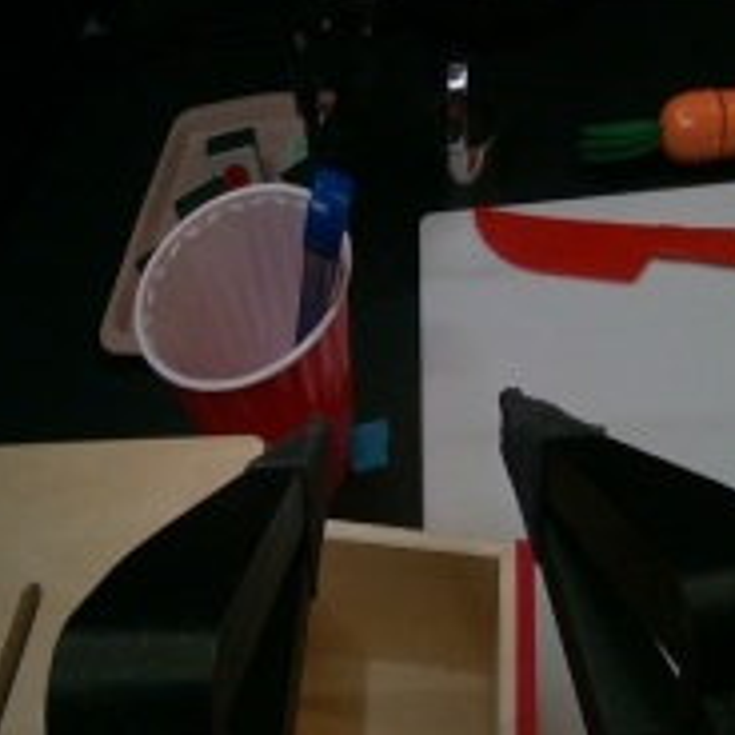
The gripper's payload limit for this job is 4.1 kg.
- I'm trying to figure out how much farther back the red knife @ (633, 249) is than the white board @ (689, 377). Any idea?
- Roughly 5.0 cm.
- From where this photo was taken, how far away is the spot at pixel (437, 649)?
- Roughly 25.6 cm.
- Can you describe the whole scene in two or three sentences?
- Two black gripper fingers reach over a dark surface, with an open wooden box between them at the bottom. A red cup with a white inside holds a blue-topped object, and a beige tray sits behind it. To the right, a red knife lies on a white board, with a toy carrot just beyond.
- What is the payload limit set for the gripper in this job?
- 4.1 kg
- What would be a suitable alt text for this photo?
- A black gripper above a dark table with a red cup, a red knife on a white board and a toy carrot.
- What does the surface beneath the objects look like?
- A dark, nearly black tabletop
